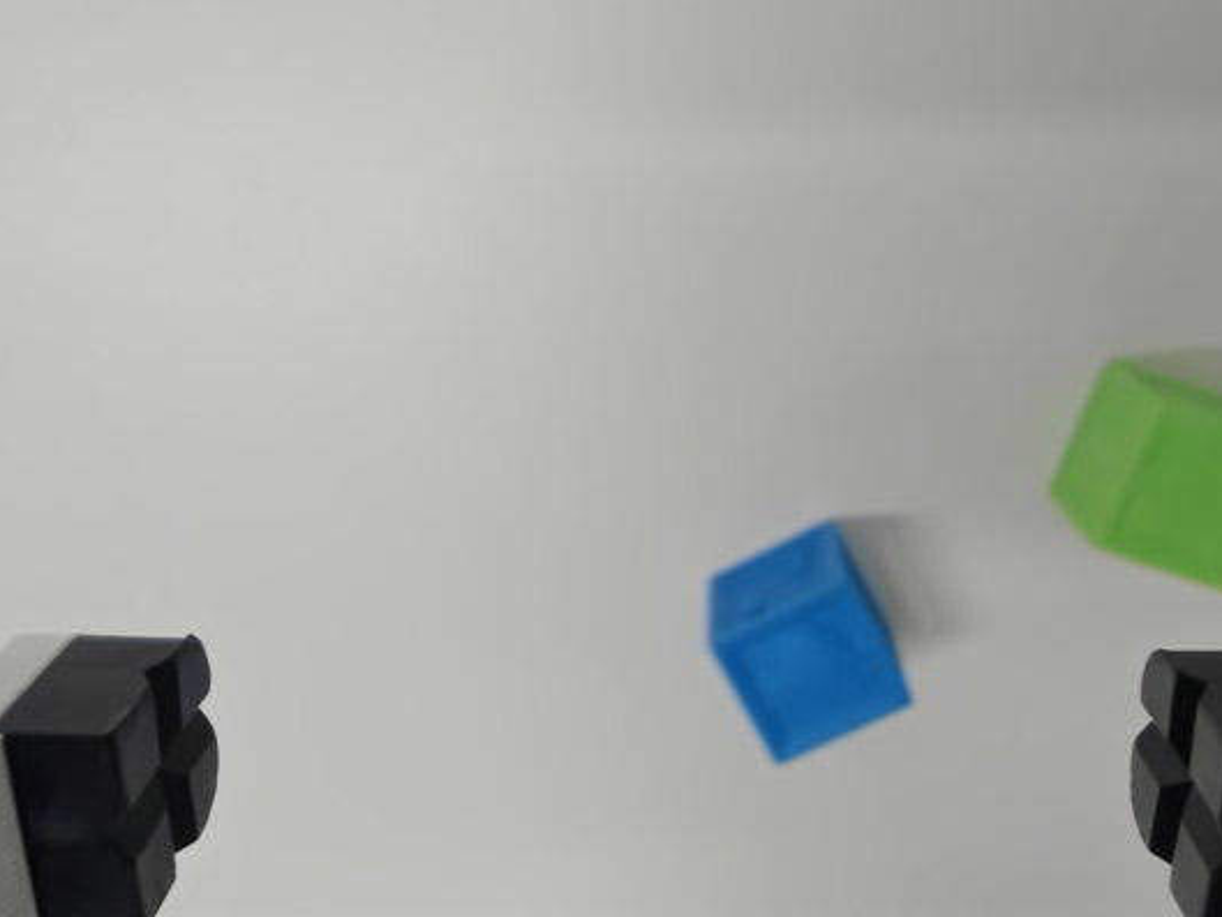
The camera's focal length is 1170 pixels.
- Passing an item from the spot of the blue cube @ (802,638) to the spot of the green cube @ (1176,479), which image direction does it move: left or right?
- Right
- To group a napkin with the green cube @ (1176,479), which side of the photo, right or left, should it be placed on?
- Right
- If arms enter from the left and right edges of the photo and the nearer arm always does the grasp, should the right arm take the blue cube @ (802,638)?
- Yes
